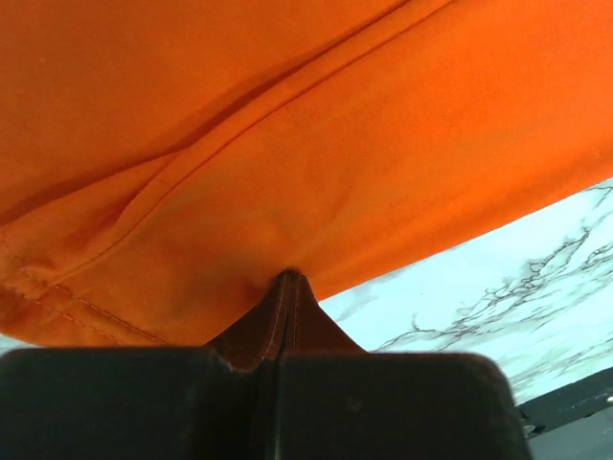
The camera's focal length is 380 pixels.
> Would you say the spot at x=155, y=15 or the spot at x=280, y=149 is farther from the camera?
The spot at x=280, y=149
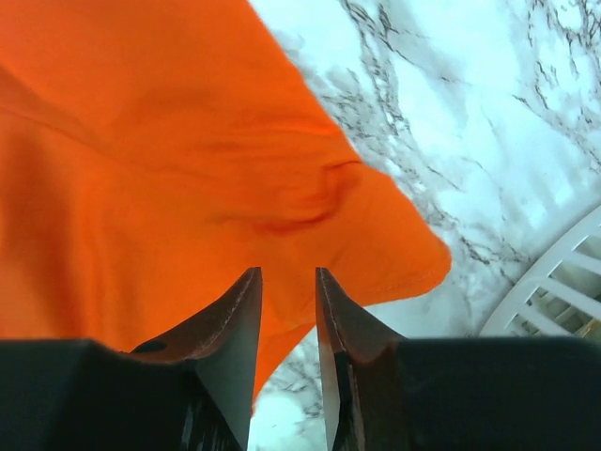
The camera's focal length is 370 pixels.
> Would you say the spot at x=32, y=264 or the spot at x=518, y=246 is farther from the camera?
The spot at x=518, y=246
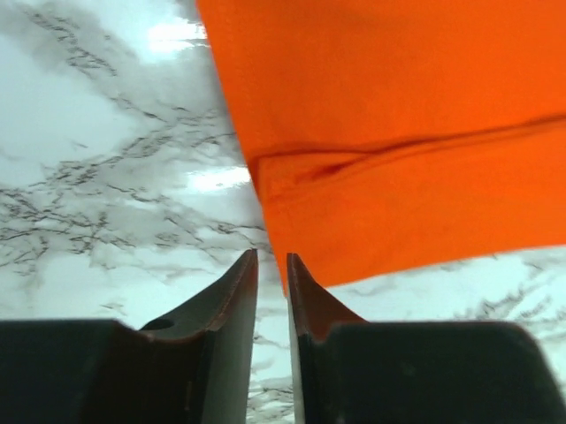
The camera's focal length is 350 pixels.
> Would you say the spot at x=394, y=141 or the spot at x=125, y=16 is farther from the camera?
The spot at x=394, y=141
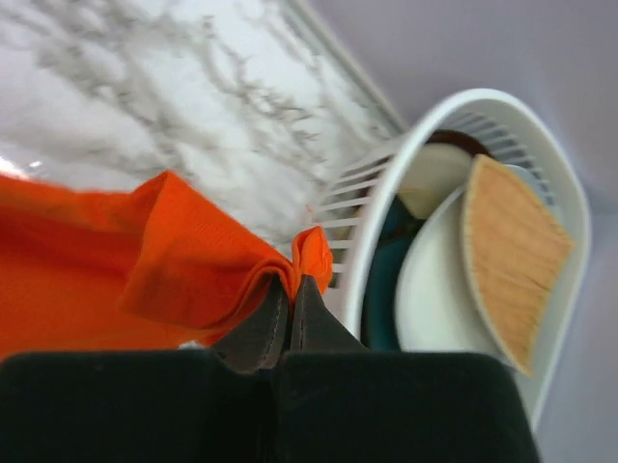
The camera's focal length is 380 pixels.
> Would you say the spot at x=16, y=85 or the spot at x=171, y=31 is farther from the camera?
The spot at x=171, y=31
